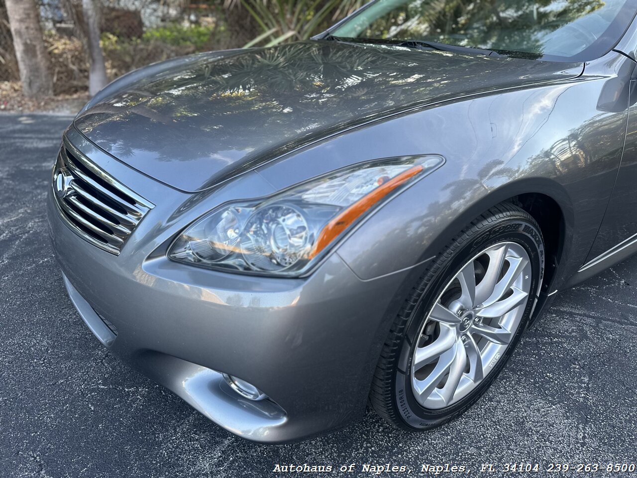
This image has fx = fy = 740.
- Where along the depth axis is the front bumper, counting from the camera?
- Around 1.59 m.
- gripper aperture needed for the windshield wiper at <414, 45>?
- Around 0.03 m.
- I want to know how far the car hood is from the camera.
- Around 2.03 m.
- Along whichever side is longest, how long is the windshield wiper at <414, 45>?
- Around 0.62 m.
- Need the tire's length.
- Around 0.64 m.
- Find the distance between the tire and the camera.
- Around 1.97 m.
